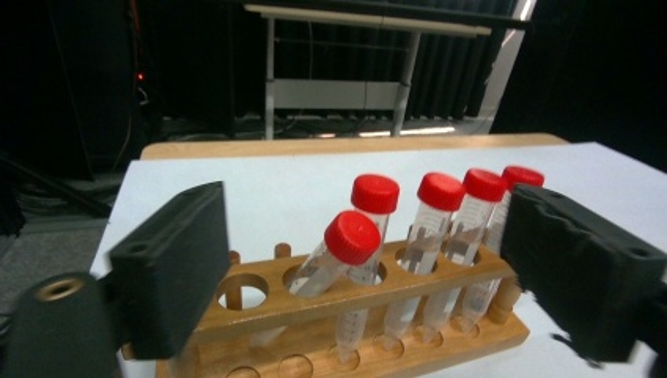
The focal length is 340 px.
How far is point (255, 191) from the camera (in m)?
0.382
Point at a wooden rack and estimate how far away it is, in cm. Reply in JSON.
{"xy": [219, 355], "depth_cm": 20.0}
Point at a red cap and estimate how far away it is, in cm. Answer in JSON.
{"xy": [351, 233], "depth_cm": 13.3}
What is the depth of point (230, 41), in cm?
148.0
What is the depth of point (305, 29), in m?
1.874
